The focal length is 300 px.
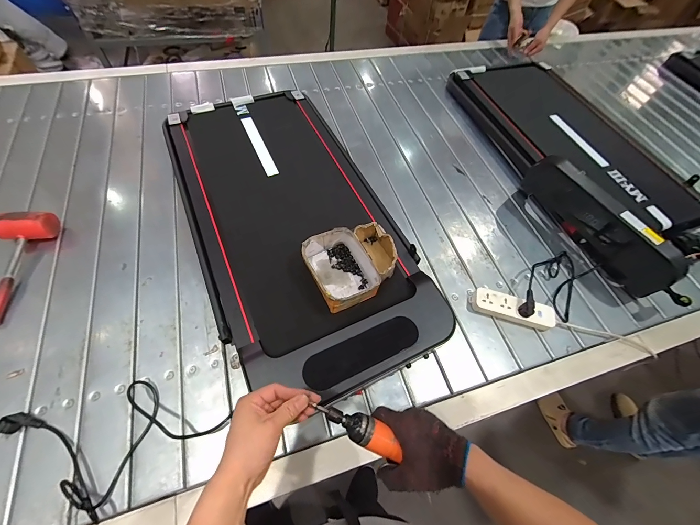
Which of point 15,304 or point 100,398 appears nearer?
point 100,398

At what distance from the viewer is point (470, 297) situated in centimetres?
85.5

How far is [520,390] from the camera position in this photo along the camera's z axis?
76.0cm

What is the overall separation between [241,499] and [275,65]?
1.747m

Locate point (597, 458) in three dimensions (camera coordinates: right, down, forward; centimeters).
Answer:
(117.8, 93.6, 142.1)

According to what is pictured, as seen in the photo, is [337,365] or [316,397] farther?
[337,365]

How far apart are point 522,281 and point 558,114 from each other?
0.862 m

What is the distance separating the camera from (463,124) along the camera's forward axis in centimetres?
138.9

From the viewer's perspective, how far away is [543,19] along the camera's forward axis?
183.3 cm

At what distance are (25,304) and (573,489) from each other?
224.2 centimetres

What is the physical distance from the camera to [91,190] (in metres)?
0.984

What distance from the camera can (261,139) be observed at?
1.057 m

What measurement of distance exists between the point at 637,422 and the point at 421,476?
46.20 inches

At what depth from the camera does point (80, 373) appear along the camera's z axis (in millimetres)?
702

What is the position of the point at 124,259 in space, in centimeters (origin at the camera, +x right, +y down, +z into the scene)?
(-64.6, -1.0, 85.3)

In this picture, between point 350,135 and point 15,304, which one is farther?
point 350,135

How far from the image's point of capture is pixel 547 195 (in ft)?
3.376

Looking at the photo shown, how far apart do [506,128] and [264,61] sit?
1193mm

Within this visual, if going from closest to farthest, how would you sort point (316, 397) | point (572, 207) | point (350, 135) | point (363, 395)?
point (316, 397), point (363, 395), point (572, 207), point (350, 135)

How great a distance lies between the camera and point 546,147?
4.271 ft

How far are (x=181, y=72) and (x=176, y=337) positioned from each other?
1.322 m

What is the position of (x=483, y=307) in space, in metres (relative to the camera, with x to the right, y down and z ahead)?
(0.376, 0.127, 0.837)

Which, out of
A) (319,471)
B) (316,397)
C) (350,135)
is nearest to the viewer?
(316,397)
